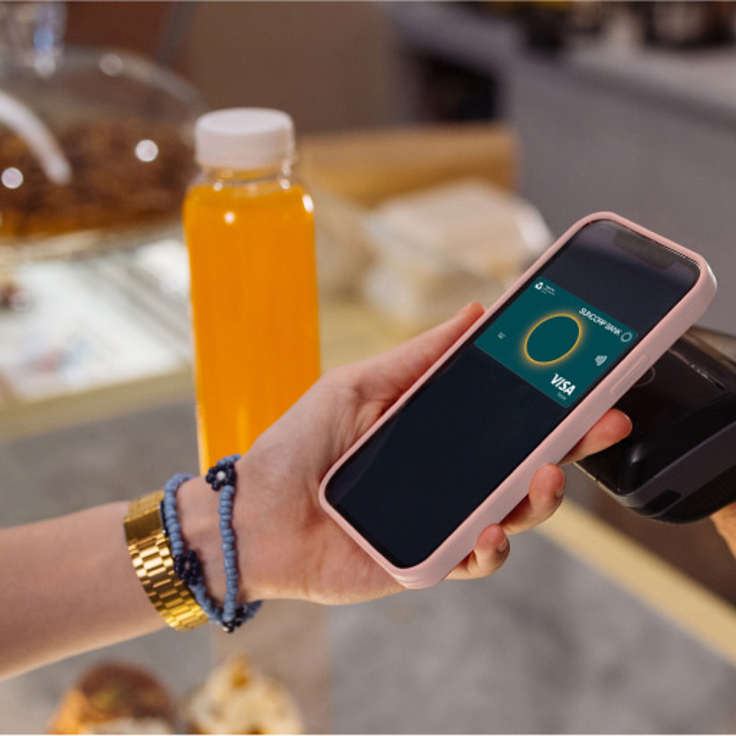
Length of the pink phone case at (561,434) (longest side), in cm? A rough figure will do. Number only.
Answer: 14
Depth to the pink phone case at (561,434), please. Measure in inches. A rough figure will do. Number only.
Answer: 20
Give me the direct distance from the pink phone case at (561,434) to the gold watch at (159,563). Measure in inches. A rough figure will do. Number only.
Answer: 6
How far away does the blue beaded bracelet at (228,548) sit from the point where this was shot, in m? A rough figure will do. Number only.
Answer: 0.56
